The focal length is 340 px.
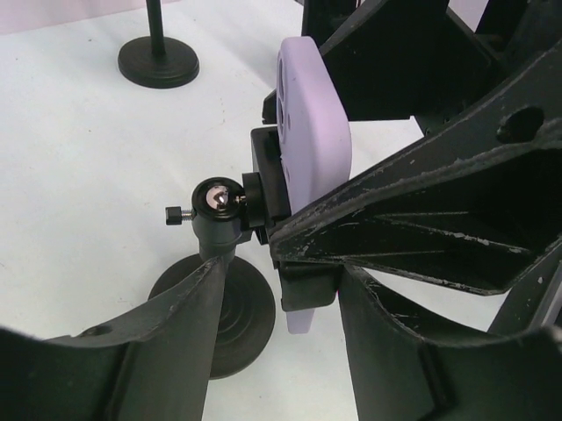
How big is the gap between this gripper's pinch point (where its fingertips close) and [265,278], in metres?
0.200

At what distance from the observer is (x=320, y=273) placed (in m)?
0.139

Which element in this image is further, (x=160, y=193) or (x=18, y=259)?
(x=160, y=193)

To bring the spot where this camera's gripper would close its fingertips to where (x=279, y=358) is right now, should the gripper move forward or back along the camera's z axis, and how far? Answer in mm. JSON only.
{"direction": "forward", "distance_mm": 152}

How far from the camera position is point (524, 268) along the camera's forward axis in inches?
4.13

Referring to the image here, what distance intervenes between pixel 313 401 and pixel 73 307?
22.1 centimetres

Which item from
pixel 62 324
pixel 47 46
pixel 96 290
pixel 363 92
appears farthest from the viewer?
pixel 47 46

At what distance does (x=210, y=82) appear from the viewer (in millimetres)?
504

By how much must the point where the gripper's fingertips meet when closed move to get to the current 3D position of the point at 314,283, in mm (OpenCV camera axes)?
(15, 11, -7)

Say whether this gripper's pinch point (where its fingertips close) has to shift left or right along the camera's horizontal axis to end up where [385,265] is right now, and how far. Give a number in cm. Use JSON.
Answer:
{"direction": "right", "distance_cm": 3.9}

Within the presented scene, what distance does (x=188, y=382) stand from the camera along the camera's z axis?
0.093 metres

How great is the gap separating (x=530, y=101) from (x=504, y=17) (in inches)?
3.25

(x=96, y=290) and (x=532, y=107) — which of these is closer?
(x=532, y=107)

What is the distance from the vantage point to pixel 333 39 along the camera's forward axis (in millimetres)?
157

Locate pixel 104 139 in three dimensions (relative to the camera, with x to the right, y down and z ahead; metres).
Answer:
(-0.214, -0.089, 0.407)

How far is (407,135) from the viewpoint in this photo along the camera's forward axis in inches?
20.43

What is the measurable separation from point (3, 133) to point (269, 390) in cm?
39.9

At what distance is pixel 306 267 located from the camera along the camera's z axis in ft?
0.453

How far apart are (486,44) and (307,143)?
0.085 m

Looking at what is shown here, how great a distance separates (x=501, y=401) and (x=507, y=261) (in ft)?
0.265

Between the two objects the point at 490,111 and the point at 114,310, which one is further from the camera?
the point at 114,310

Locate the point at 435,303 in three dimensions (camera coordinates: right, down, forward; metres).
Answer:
(0.161, 0.096, 0.361)

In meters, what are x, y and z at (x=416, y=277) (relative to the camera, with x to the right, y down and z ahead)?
(0.048, 0.023, 0.124)

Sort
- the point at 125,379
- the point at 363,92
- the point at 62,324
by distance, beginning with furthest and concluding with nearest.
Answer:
the point at 62,324 > the point at 363,92 > the point at 125,379

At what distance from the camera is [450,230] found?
0.363ft

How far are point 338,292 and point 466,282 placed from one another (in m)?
0.049

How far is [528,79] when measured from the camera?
78 millimetres
